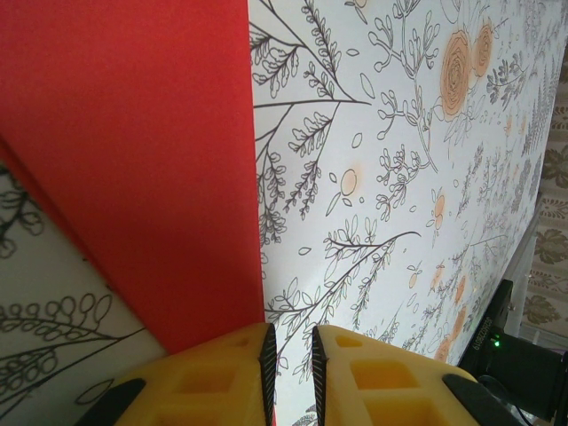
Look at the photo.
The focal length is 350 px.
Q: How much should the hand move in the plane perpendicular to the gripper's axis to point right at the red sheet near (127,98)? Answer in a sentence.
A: Lining up the fingers on the red sheet means moving them 2.8 cm to the left and 6.4 cm up.
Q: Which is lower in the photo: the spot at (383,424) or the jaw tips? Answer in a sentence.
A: In the photo, the spot at (383,424) appears lower than the jaw tips.
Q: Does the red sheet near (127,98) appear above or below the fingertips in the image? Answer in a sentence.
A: The red sheet near (127,98) appears above the fingertips in the image.
